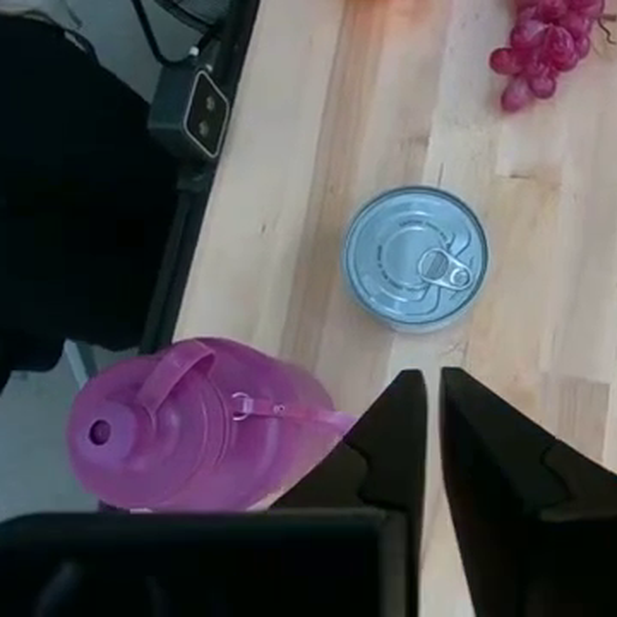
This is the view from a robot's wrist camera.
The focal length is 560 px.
**Reading the picture like a line of English text, which of the purple plastic bottle at (206, 422) or the pull-tab lid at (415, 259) would you reach first?**
the purple plastic bottle

**To shift the view from the pull-tab lid toward the purple plastic bottle at (206, 422), should the camera pan left or right?**
left

**If fog creeps into the image from the bottom edge, which of the pull-tab lid or the purple plastic bottle at (206, 422) is swallowed first?**
the purple plastic bottle

